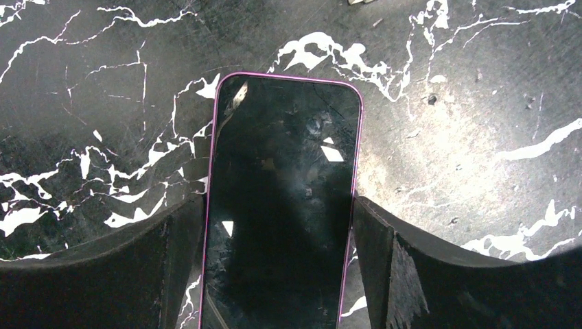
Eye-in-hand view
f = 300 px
Prompt: How far does point 471,38 lie from the point of view of this shot? Tell me briefly.
Response: 14.5 centimetres, roughly.

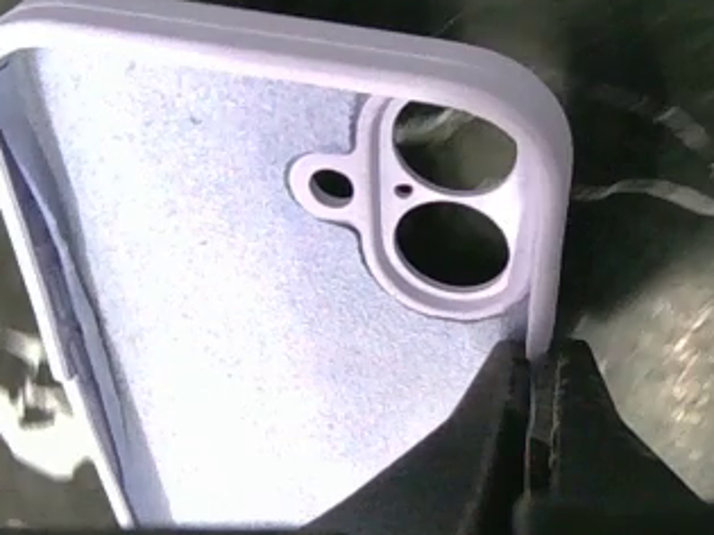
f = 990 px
Prompt: How far does point 62,245 lie from the point of view of this shot? Tell me briefly.
Response: 16.8 centimetres, roughly.

